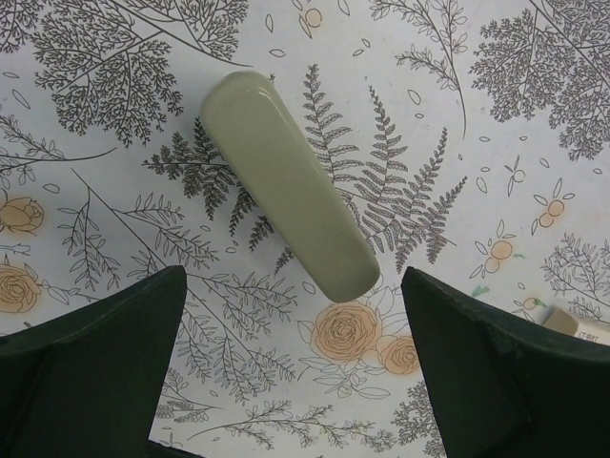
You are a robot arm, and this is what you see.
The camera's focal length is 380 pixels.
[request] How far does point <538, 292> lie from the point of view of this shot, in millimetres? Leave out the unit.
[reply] 219
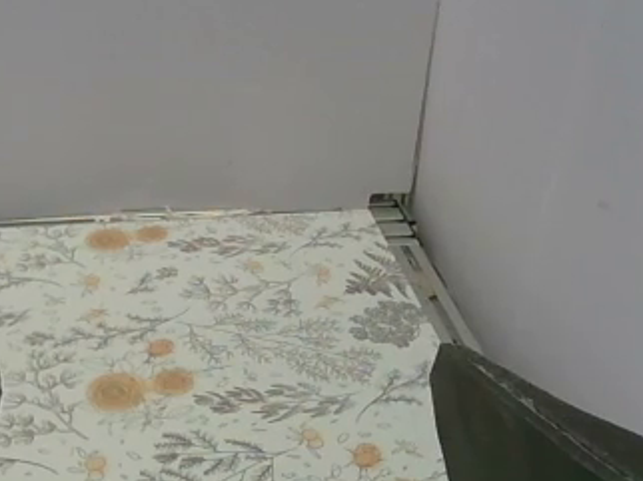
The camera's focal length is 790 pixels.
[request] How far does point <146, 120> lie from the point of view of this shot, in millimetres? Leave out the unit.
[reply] 711
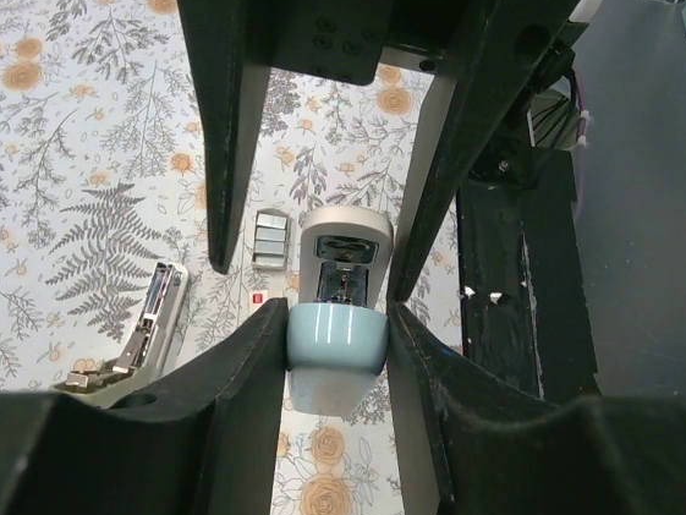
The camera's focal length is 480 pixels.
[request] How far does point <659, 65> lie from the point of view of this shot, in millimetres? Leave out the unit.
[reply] 593
